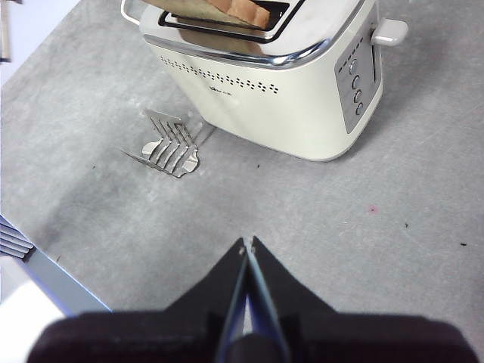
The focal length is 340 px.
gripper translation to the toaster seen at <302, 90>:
right 4.9 cm; up 3.6 cm; forward 21.4 cm
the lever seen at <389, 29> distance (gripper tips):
28.8 cm
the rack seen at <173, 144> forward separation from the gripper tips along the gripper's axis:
42.1 cm
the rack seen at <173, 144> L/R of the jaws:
left
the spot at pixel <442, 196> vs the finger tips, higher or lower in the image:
higher
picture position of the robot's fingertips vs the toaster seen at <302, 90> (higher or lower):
lower
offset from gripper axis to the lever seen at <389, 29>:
right 13.0 cm; up 8.7 cm
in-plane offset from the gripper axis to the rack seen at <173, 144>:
left 11.8 cm; down 7.0 cm
